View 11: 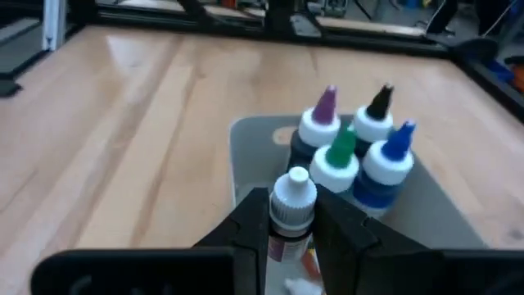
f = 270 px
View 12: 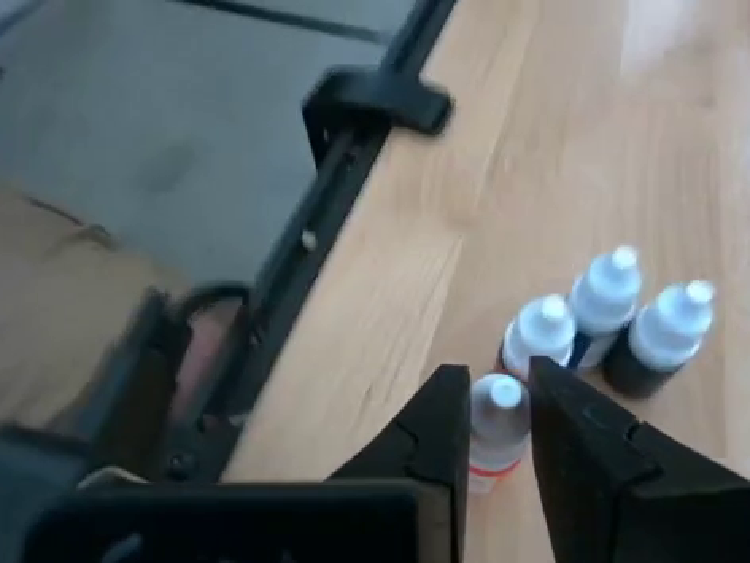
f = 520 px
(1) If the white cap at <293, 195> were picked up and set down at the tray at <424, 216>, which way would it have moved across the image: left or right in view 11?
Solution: right
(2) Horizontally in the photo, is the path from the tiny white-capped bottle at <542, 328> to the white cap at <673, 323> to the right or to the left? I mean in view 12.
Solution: right
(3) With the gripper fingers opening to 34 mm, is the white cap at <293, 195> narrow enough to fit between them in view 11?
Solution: Yes.
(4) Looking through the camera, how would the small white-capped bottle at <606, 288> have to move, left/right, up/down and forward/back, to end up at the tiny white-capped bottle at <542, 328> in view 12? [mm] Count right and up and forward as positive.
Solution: -19, -9, -12
